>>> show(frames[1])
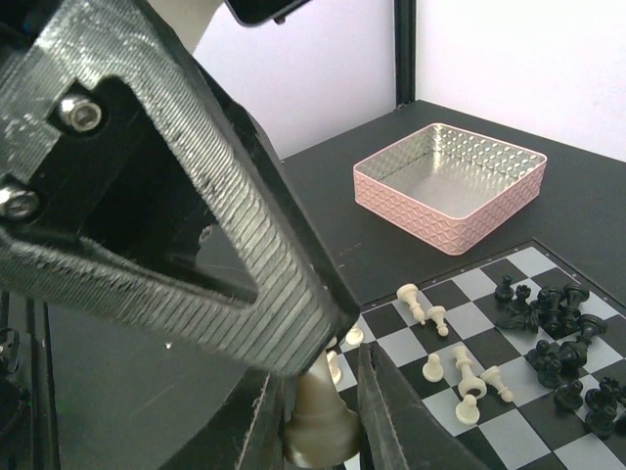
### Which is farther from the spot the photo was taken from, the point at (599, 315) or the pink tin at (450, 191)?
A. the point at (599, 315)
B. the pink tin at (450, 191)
B

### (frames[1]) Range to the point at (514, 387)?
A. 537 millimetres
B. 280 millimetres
B

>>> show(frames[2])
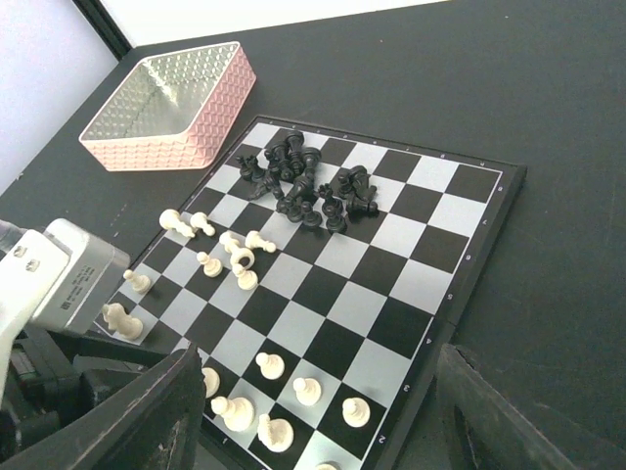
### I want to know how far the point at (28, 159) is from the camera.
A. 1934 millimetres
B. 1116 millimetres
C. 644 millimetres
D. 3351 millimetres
C

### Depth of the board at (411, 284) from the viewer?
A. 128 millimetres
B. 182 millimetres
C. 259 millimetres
C

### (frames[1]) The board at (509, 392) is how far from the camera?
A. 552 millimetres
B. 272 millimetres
B

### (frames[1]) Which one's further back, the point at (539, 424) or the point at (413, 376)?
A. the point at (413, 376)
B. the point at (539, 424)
A

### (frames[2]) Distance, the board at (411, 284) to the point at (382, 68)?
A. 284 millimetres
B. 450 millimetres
A

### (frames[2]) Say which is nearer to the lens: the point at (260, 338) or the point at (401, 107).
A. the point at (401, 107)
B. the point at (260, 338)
B

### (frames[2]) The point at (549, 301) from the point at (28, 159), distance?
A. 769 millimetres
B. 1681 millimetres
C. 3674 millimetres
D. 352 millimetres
A

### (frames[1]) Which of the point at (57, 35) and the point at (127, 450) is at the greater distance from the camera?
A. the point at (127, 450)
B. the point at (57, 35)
A

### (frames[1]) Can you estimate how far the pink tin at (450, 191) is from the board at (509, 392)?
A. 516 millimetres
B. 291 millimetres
B

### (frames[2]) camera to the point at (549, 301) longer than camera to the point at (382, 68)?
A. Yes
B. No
B

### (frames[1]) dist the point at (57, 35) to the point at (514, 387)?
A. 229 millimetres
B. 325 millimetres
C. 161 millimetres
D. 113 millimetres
B

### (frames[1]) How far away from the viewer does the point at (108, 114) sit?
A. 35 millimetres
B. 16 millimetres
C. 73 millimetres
C

